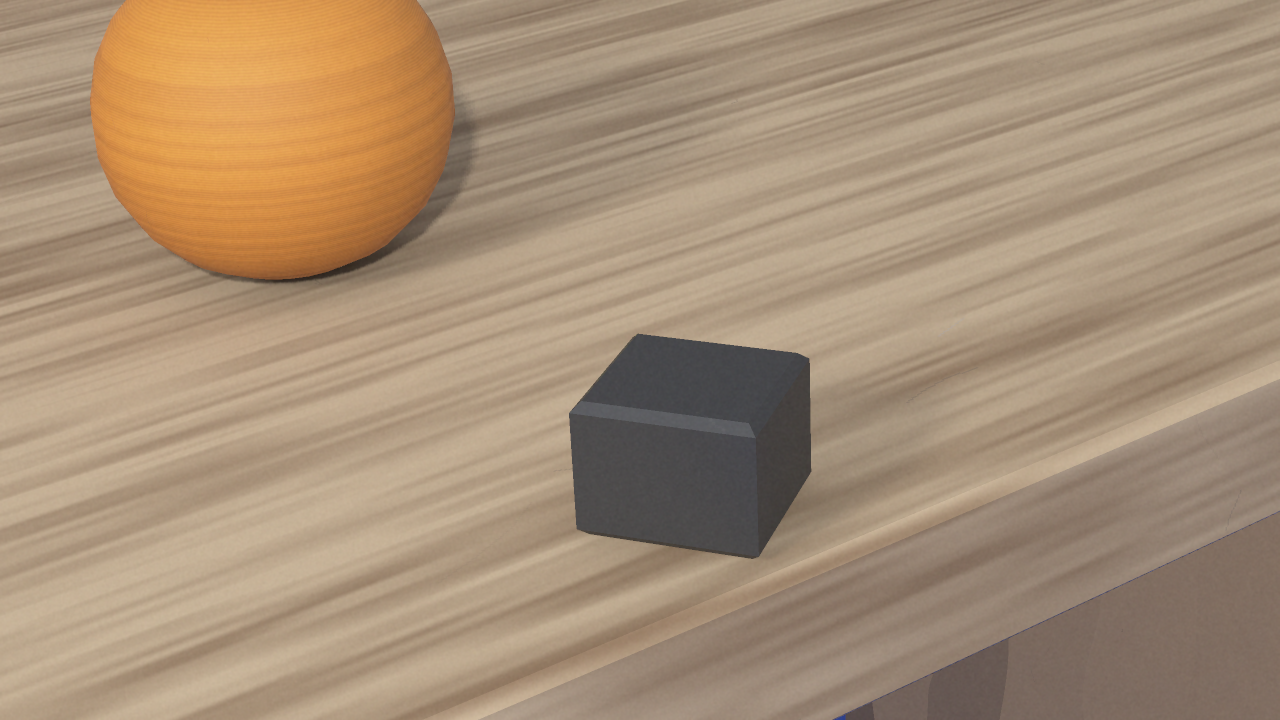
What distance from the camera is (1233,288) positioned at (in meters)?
0.410

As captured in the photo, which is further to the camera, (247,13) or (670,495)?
(247,13)

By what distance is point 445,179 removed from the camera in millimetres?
474

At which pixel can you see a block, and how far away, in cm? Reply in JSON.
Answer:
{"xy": [692, 445], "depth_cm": 32.9}

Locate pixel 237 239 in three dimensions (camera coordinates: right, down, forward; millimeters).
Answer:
(-70, -21, 407)

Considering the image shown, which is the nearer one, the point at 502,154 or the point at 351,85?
the point at 351,85

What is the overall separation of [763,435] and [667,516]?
19 millimetres

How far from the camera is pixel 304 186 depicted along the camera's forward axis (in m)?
0.401

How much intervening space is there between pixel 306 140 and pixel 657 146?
0.107m

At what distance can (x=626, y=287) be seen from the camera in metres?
0.422

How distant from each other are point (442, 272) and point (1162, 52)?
187 mm

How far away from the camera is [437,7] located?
0.578m

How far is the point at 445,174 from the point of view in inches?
18.76

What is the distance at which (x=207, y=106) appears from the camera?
396 mm

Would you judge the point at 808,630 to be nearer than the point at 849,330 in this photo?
Yes

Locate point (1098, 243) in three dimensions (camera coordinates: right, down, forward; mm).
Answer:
(85, -21, 431)

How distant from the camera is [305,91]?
396mm

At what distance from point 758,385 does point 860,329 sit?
7.0cm
